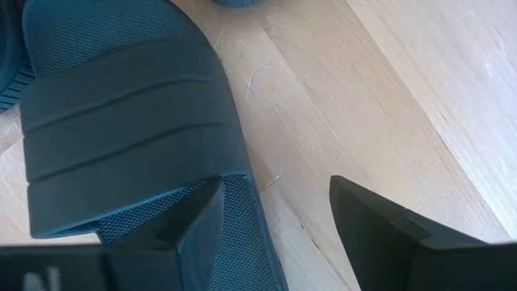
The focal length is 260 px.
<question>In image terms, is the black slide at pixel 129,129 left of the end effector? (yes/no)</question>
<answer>yes</answer>
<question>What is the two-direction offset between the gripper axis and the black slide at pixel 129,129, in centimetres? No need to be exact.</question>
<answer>left by 7 centimetres, up by 2 centimetres</answer>
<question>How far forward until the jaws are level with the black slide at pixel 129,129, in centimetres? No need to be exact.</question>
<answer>~2 centimetres</answer>
